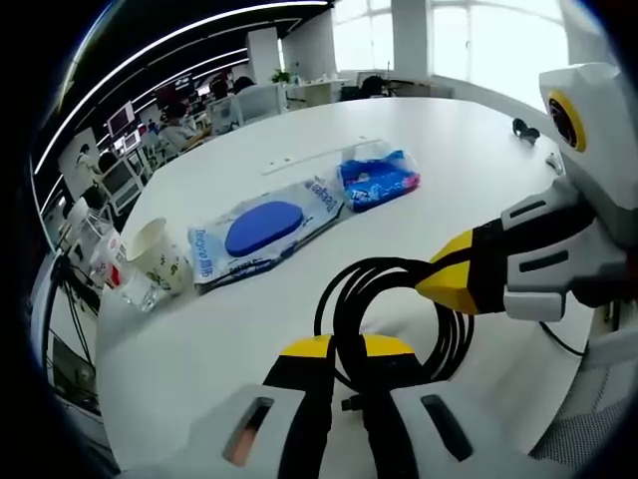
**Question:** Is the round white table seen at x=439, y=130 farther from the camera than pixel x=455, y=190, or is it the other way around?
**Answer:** round white table seen at x=439, y=130

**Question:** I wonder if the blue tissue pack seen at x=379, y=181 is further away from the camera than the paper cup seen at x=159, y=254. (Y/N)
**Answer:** Y

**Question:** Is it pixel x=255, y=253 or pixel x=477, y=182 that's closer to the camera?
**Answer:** pixel x=255, y=253

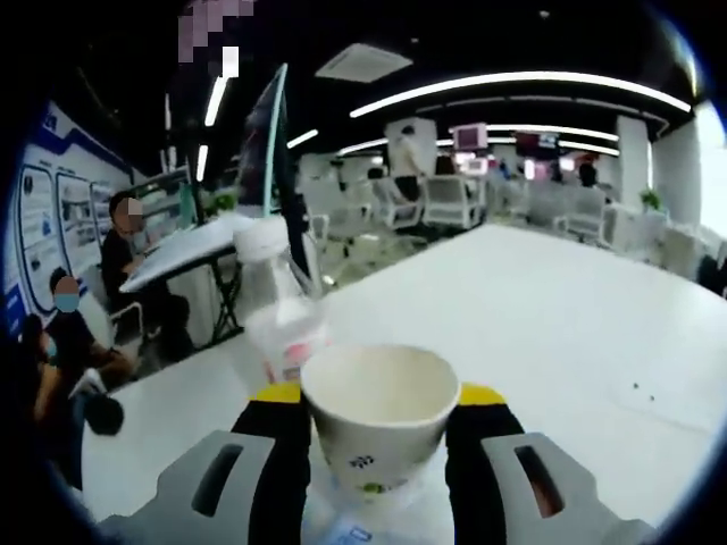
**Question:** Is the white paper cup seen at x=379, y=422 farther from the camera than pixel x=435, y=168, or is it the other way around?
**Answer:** pixel x=435, y=168

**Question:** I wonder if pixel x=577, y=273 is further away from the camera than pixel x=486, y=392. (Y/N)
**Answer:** Y

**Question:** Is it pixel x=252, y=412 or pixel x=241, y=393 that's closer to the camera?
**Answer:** pixel x=252, y=412

